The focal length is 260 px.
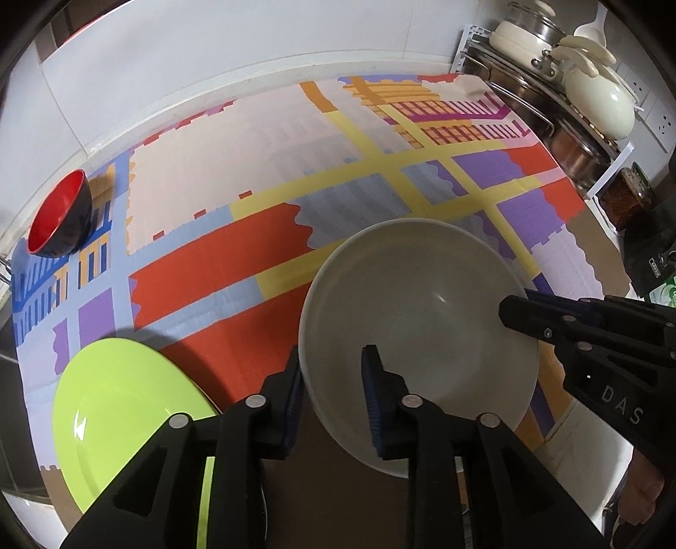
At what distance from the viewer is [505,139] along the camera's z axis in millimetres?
313

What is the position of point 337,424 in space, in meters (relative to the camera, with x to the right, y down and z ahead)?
(0.001, 0.059, 0.102)

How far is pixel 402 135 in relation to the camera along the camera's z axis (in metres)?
0.277

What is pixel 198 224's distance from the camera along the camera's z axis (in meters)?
0.211

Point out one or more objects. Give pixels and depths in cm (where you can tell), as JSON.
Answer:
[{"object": "colourful patterned mat", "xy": [296, 169], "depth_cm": 24.0}, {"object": "lime green plate", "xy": [127, 406], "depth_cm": 14.1}, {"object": "large white bowl", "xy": [423, 321], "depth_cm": 15.0}, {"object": "cream kettle", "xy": [600, 97]}]

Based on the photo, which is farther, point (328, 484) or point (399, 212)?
point (399, 212)

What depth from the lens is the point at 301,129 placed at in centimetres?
26.9

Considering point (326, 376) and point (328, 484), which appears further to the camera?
point (328, 484)

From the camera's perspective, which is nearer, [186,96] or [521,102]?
[186,96]

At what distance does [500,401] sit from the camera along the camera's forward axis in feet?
0.382

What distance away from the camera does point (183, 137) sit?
0.255 metres

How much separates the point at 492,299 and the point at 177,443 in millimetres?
167

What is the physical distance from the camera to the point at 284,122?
0.897 ft

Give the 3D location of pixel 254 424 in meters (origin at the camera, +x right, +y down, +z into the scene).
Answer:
(-0.024, 0.041, 0.068)

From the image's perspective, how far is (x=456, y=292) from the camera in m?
0.147

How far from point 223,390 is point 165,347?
60 mm

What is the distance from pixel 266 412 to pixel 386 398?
0.038m

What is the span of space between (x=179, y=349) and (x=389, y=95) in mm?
430
